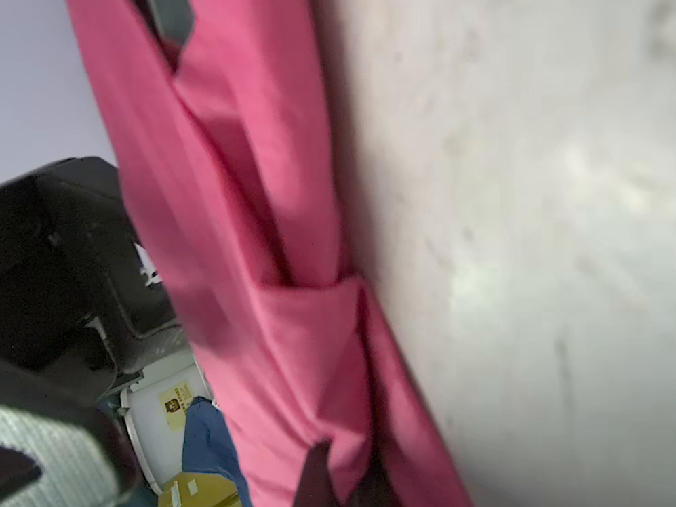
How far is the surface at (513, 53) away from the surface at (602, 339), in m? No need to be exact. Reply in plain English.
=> I'd say 0.02 m.
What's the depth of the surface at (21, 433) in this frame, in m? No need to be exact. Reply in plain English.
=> The depth is 0.08 m.
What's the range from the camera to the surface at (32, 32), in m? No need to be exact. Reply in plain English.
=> That's 0.55 m.
